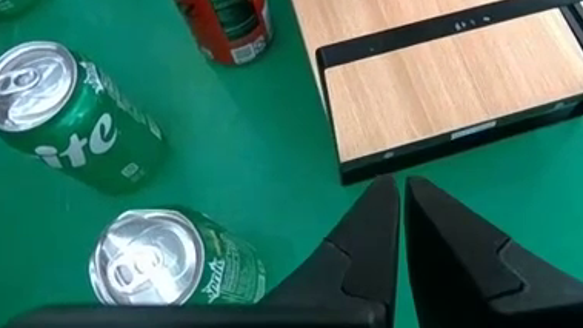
- distance from the spot at column 416, row 202 to the spot at column 86, row 157 in centimetres? A rough figure will do.
- roughly 28 cm
- What's nearer the camera in this picture, the spot at column 405, row 140 or the spot at column 416, row 202?
- the spot at column 416, row 202
- Compare the spot at column 416, row 291 with the spot at column 557, row 219: which one is closer to the camera?
- the spot at column 416, row 291
- Estimate the distance between the camera and the spot at column 86, row 157. (in centimetres) A rough figure will do.
- roughly 33 cm
- What distance is there between the spot at column 203, row 30 and the spot at column 416, row 291 in centimetres? A rough figure will do.
- roughly 32 cm
